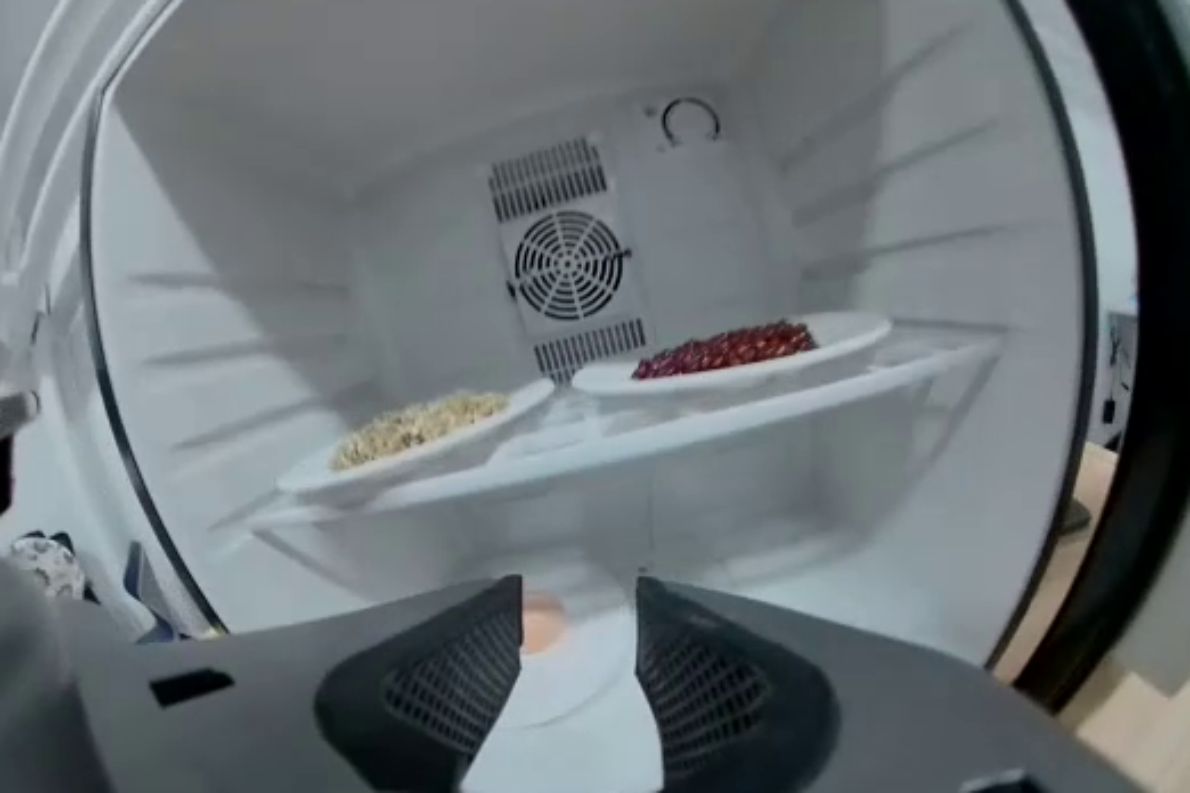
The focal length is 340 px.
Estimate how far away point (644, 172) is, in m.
0.231
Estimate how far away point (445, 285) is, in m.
0.260
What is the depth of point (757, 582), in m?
0.227
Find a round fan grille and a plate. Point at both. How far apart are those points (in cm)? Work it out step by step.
Round fan grille: pixel (571, 258), depth ≈ 24.7 cm
Plate: pixel (363, 477), depth ≈ 10.9 cm
Offset in the image plane ≈ 15.4 cm
Depth offset = 24.7 − 10.9 = 13.8 cm
Total distance = √(offset in the image plane² + depth offset²) = √(15.4² + 13.8²) = 20.7 cm
